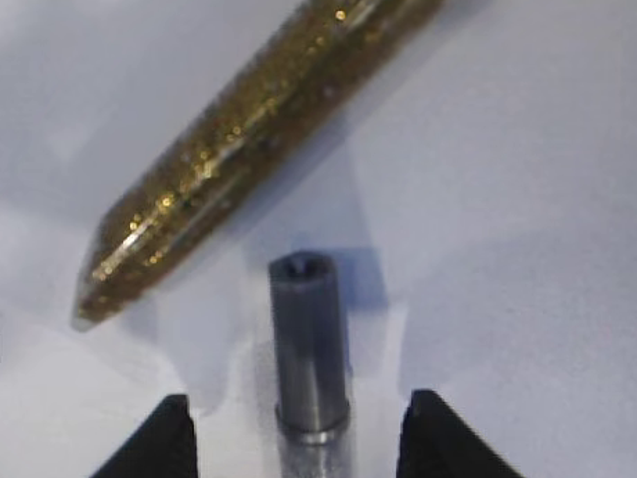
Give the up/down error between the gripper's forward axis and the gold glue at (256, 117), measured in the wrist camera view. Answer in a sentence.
From the hand camera's perspective, the gold glue at (256, 117) is offset from the gripper centerline by 54 millimetres up.
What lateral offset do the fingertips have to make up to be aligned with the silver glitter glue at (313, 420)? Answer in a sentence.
The arm's lateral step to align the jaws with the silver glitter glue at (313, 420) is 3 millimetres to the right.
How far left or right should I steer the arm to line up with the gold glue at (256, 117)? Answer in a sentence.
The lateral shift required before the jaws line up with the gold glue at (256, 117) is 5 millimetres to the left.
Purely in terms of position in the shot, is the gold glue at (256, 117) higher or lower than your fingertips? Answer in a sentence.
The gold glue at (256, 117) is higher in the shot.
